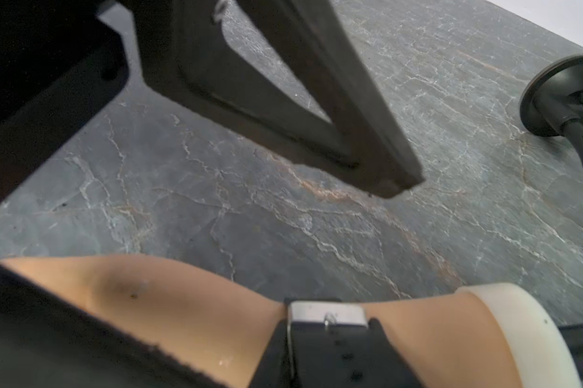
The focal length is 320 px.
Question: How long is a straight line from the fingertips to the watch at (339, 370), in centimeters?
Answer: 3 cm

